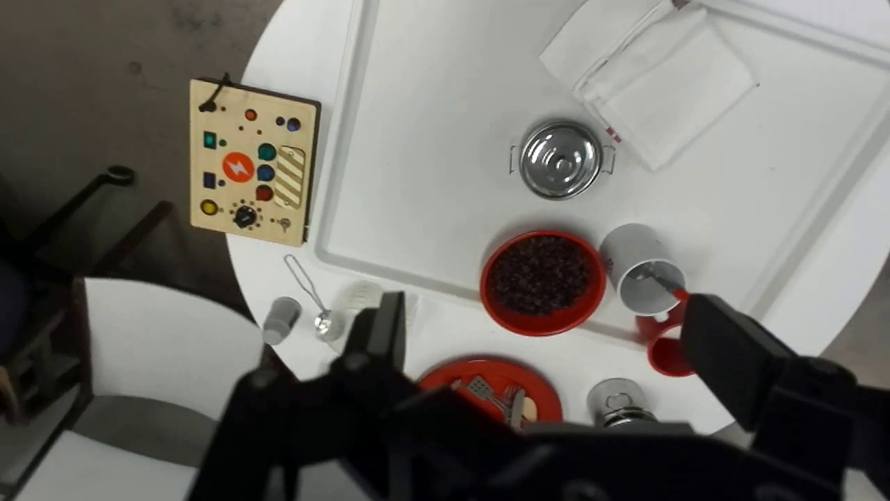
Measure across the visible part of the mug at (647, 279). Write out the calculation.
True size ~ 12.5 cm
Opposite edges: (614, 228), (667, 311)
Apparent size = sqrt((667 - 614)**2 + (311 - 228)**2) = 98 px
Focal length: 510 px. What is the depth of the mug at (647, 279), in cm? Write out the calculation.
Depth = focal length * true size / apparent size = 510 * 12.5 / 98 = 65.1 cm
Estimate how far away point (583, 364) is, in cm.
79.2
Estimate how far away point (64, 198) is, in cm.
164.2
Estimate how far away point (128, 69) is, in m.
1.433
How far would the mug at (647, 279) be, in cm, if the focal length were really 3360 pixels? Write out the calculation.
Depth = focal length * true size / apparent size = 3360 * 12.5 / 98 = 428.6 cm
